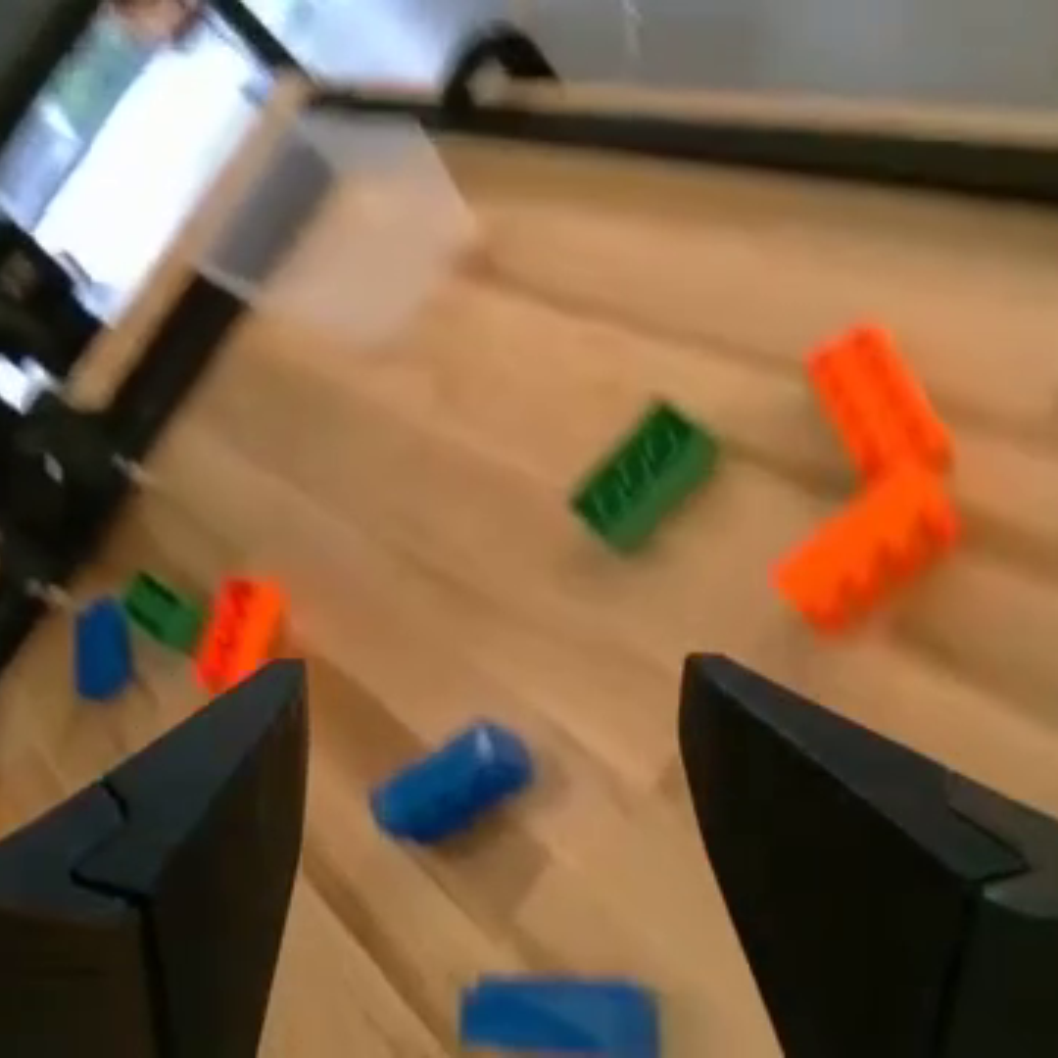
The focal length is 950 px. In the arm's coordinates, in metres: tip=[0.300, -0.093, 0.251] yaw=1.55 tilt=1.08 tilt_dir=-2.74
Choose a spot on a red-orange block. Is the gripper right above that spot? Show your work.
Red-orange block: at (889, 530)
Spot straight below the gripper: (984, 970)
Error right in the picture ≈ 0.016 m, ignoring height (the point only appears left of the landing spot because of the viewpoint)
Error up in the picture ≈ 0.133 m
Picture right, in the arm's axes = (cos(yaw), sin(yaw)) = (cos(1.55), sin(1.55)) = (0.021, 1.000)
Picture up, in the arm's axes = (-sin(yaw), cos(yaw)) = (-1.000, 0.021)
Move = error right × picture right + error up × picture up = 0.016 × (0.021, 1.000) + 0.133 × (-1.000, 0.021) = (-0.133, 0.019) m
Goal = tip + move = (0.300, -0.093) + (-0.133, 0.019) = (0.167, -0.074) m
Distance to move = √((-0.133)² + 0.019²) = 0.134 m
Lined up (within 0.02 m)? 0.134 ≥ 0.02, so no
